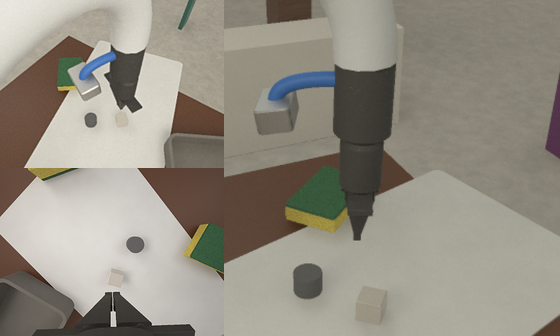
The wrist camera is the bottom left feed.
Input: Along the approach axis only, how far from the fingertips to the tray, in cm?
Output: around 11.3 centimeters
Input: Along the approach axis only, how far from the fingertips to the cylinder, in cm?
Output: around 8.4 centimeters
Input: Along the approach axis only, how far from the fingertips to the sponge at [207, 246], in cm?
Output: around 7.8 centimeters
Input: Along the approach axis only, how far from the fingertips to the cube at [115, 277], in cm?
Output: around 8.2 centimeters
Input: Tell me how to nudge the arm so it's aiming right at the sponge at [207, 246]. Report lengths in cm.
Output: 18.4 centimeters right; 4.9 centimeters up
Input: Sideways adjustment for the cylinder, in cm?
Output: 4.6 centimeters right
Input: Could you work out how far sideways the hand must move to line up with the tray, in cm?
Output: 20.3 centimeters left
